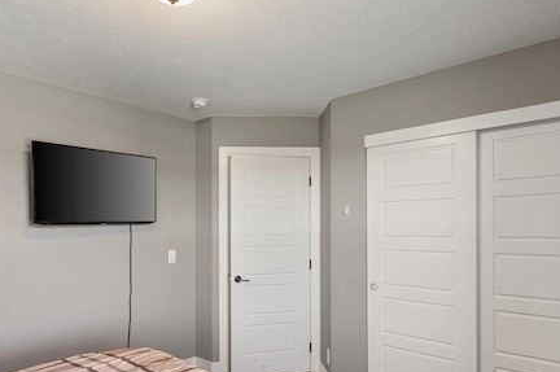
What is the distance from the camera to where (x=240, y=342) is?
341 cm

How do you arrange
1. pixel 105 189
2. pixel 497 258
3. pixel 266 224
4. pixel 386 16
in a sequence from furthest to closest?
pixel 266 224 → pixel 105 189 → pixel 497 258 → pixel 386 16

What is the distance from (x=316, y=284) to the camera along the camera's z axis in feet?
11.7

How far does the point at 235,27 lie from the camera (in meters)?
2.10

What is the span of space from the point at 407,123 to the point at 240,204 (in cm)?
158

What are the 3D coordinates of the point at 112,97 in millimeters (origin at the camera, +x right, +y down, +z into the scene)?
(-1376, -710, 3132)

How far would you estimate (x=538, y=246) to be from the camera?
2306 millimetres

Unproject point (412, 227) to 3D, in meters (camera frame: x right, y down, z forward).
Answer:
(0.95, 0.31, 2.77)

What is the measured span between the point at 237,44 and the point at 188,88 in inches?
31.7

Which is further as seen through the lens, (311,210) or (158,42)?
(311,210)

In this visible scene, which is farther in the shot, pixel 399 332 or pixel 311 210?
pixel 311 210

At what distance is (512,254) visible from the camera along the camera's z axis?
7.85 ft

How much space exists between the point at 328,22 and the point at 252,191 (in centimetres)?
181

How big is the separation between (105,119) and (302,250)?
207cm

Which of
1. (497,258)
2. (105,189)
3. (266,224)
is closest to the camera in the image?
(497,258)

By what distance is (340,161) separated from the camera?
3.16 metres

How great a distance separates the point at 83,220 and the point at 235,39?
5.45 feet

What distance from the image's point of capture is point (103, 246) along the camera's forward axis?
2983mm

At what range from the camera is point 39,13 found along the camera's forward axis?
75.3 inches

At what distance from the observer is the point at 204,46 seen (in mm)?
2291

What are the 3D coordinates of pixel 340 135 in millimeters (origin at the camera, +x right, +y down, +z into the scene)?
(483, -400, 3173)

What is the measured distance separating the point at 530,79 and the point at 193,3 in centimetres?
197

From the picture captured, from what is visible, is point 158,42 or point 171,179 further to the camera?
point 171,179
